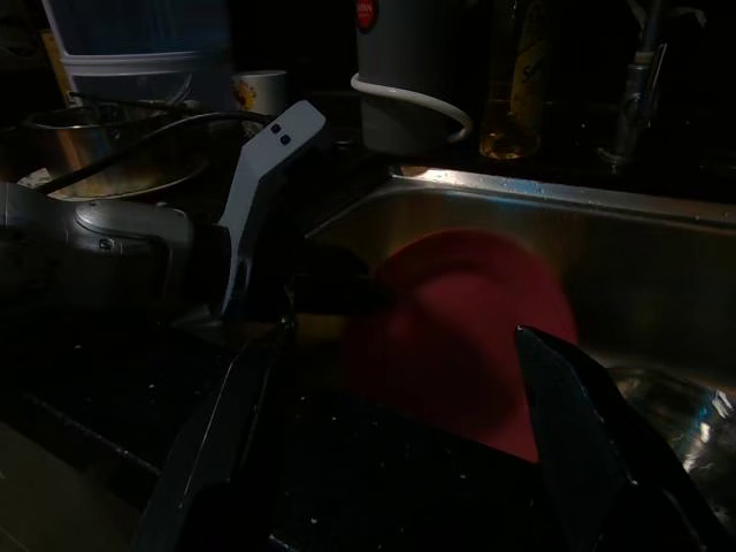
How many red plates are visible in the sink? There is one red plate.
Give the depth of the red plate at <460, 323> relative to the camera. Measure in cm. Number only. 35.2
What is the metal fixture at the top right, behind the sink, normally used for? Dispensing water
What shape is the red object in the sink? Round
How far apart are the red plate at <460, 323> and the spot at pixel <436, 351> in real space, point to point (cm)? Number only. 2.8
